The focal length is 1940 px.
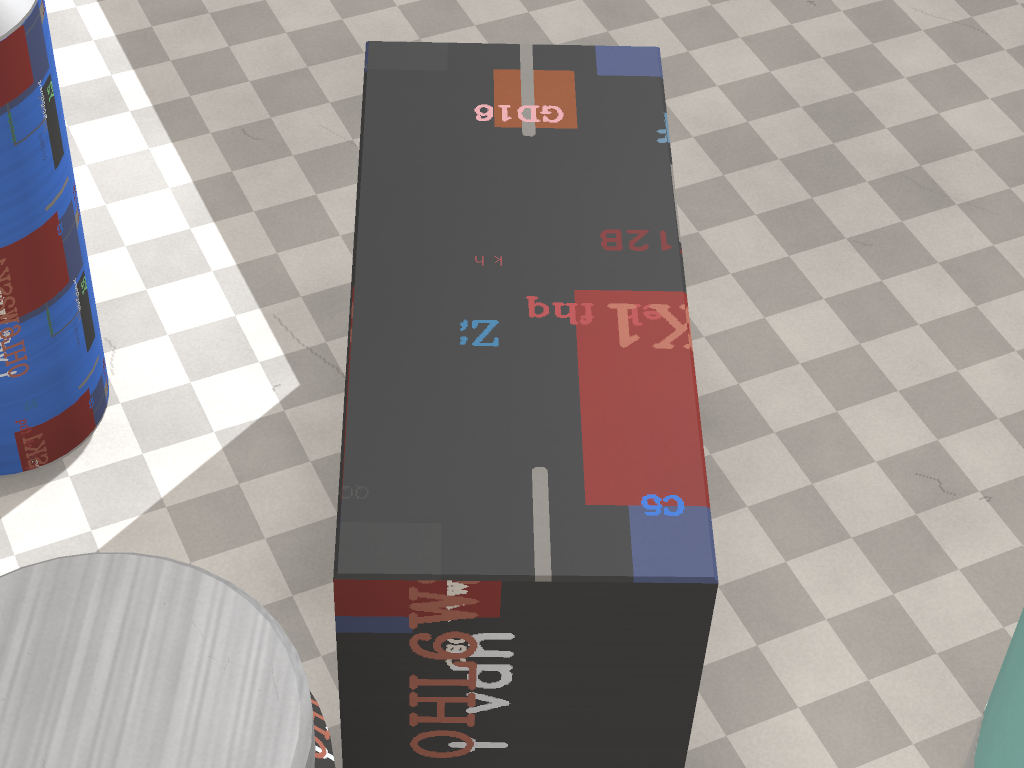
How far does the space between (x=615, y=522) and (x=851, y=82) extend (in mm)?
289

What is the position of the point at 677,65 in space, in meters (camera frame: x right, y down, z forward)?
(0.052, -0.100, 0.608)

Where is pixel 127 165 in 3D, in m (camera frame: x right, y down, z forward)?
(-0.112, -0.064, 0.566)

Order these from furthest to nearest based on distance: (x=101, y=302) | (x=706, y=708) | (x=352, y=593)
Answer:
1. (x=101, y=302)
2. (x=706, y=708)
3. (x=352, y=593)

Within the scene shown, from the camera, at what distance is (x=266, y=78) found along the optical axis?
1.957 ft

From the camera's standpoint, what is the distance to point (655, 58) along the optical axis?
0.454m

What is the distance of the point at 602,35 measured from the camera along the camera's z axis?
61.8 cm

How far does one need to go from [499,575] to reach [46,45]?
158 millimetres

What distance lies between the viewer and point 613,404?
14.88 inches

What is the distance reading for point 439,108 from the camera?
0.439 meters

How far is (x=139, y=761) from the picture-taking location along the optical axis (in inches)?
12.32

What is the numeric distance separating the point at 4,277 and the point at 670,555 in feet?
0.566

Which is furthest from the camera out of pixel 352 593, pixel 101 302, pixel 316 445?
pixel 101 302

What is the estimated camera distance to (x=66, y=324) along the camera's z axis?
45.8cm

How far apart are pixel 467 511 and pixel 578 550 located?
2.2 cm

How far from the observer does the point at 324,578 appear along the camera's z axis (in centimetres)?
46.5

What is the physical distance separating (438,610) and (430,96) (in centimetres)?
13.8

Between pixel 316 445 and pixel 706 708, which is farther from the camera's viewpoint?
pixel 316 445

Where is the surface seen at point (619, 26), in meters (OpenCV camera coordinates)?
(0.034, -0.114, 0.621)

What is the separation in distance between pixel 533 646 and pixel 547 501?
0.028 m

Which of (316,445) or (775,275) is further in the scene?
(775,275)

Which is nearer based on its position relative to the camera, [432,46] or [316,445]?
[432,46]

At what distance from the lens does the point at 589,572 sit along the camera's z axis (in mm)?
349
